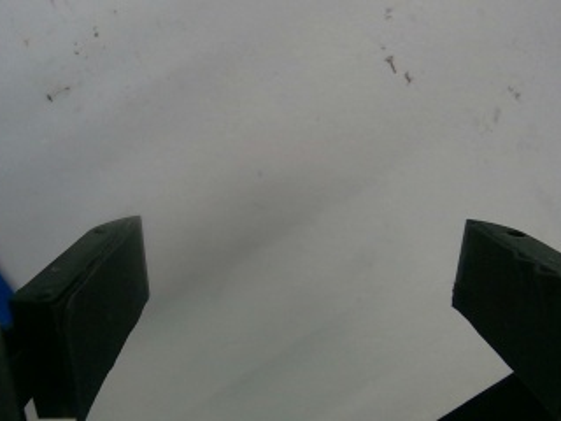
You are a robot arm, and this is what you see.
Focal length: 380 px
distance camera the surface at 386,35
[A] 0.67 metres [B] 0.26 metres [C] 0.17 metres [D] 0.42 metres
[C]
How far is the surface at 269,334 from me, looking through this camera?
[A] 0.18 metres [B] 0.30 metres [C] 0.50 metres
[A]
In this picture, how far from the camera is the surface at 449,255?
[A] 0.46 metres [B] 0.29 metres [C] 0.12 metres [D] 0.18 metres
[D]
